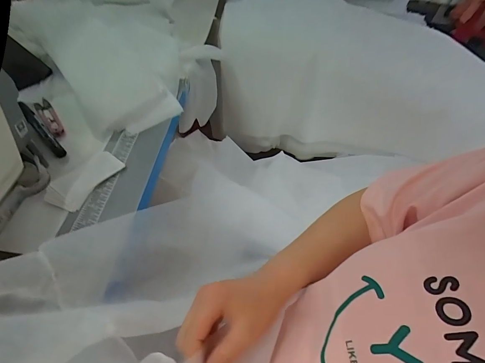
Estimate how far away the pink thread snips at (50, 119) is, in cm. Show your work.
Edge pixels: (38, 102), (60, 136)
Physical size ~ 6.4 cm
Size in the image = sqrt((60 - 38)**2 + (136 - 102)**2) = 40 px
Focal length ~ 280 px
Distance = focal length * physical size / size in the image = 280 * 6.4 / 40 = 44.8 cm
